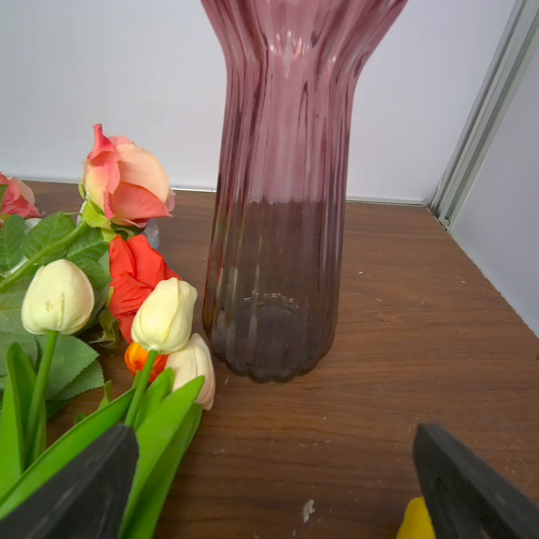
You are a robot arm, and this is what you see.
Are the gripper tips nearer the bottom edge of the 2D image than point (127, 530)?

No.

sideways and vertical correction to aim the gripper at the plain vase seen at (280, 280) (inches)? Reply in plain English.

0.2 in to the right and 0.2 in up in the tool frame.

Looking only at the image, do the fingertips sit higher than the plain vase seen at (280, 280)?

No.

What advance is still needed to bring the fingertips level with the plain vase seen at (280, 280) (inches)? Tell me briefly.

About 3.6 in.

